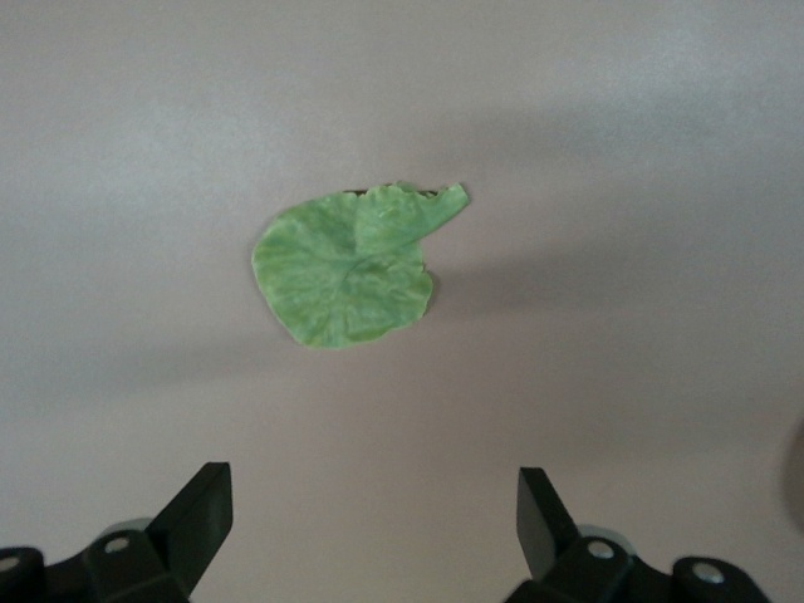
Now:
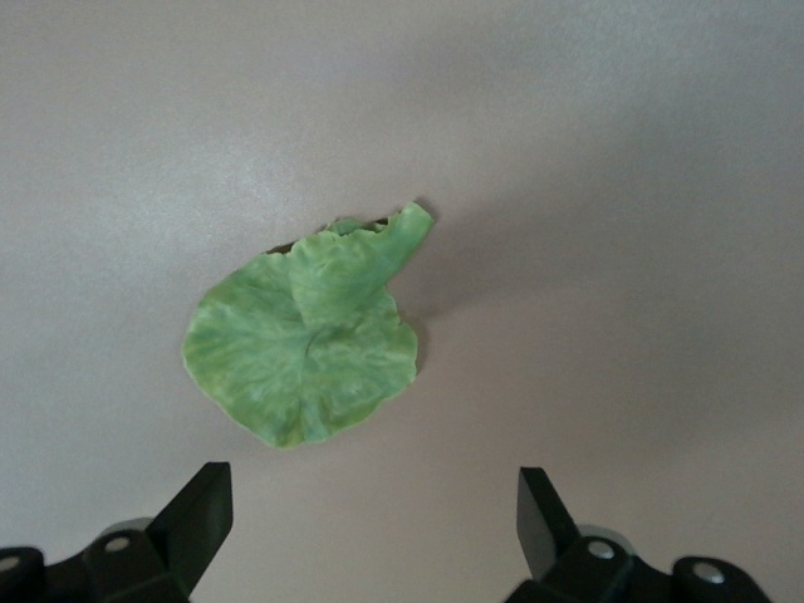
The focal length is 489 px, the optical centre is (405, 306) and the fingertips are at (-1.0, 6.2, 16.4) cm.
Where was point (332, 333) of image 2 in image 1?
[369, 267]
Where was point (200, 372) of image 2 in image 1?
[261, 270]
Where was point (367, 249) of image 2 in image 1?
[418, 208]
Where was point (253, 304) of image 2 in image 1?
[318, 228]
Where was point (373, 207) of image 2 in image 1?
[427, 181]
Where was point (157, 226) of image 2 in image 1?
[263, 150]
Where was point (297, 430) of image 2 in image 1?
[320, 335]
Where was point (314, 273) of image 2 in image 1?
[377, 214]
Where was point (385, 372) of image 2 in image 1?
[399, 307]
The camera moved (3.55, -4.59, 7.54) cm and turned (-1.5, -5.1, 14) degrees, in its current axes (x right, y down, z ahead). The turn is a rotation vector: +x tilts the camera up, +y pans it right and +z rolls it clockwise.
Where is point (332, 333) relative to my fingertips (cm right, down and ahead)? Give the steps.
Same point in image 1: (369, 267)
Lens distortion: small
Without the rotation = (369, 267) rotated by (1.5, 5.1, -14) degrees = (402, 259)
Shift in y = 259 - 333 = -74 px
Pixels from centre = 259 - 306 = -47 px
Depth = (focal length * move down - pixels from centre * move ahead) / shift = (489 * (-4.59) - (-47) * 7.54) / (-74) = (-2244.51 - (-354.38)) / (-74) = -1890.13 / (-74) = 25.5 cm
Right of the camera = (x - centre x) * depth / focal length = (332 - 405) * 25.5 / 489 = -3.8 cm
Down from the camera = (y - centre y) * depth / focal length = (333 - 306) * 25.5 / 489 = 1.4 cm
From the fingertips = (right, down, depth) - fingertips = (-3.8, 1.4, 25.5) - (-1.0, 6.2, 16.4) = (-2.8, -4.8, 9.1) cm
Between the fingers? no
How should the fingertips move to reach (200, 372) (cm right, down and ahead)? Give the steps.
Same point in image 1: (261, 270)
Lens distortion: small
Without the rotation = (261, 270) rotated by (1.5, 5.1, -14) degrees = (301, 288)
Shift in x = 301 - 200 = 101 px
Pixels from centre = 301 - 405 = -104 px
Depth = (focal length * move right - pixels from centre * move ahead) / shift = (489 * 3.55 - (-104) * 7.54) / 101 = (1735.95 - (-784.16)) / 101 = 2520.11 / 101 = 25.0 cm
Right of the camera = (x - centre x) * depth / focal length = (200 - 405) * 25.0 / 489 = -10.5 cm
Down from the camera = (y - centre y) * depth / focal length = (372 - 306) * 25.0 / 489 = 3.4 cm
From the fingertips = (right, down, depth) - fingertips = (-10.5, 3.4, 25.0) - (-1.0, 6.2, 16.4) = (-9.5, -2.8, 8.6) cm
Between the fingers? no
